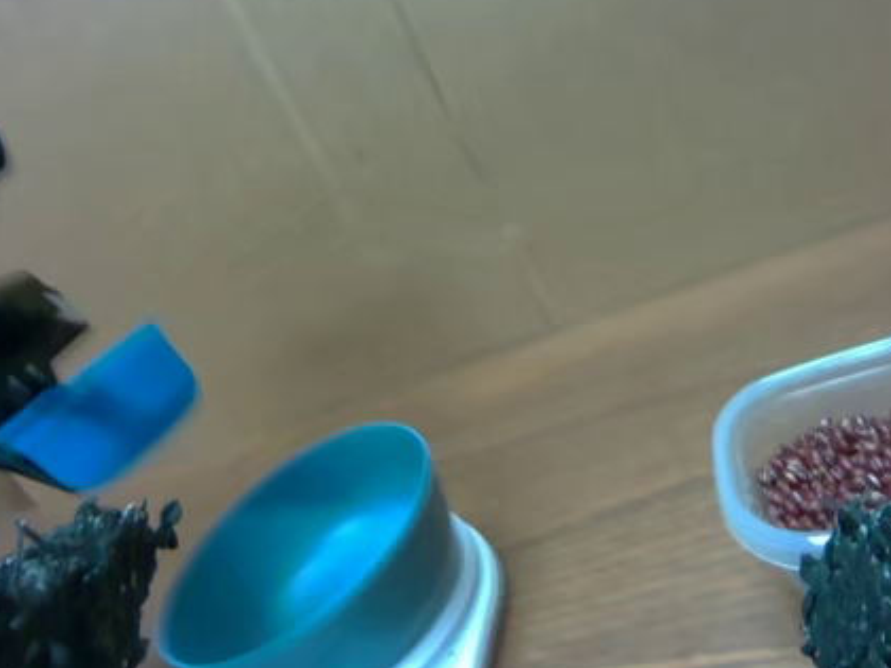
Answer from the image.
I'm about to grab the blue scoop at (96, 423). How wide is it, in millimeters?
49 mm
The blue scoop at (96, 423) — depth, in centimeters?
32.4 cm
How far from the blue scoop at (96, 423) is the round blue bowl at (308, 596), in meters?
0.180 m
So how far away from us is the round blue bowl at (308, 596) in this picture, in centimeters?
42.8 cm
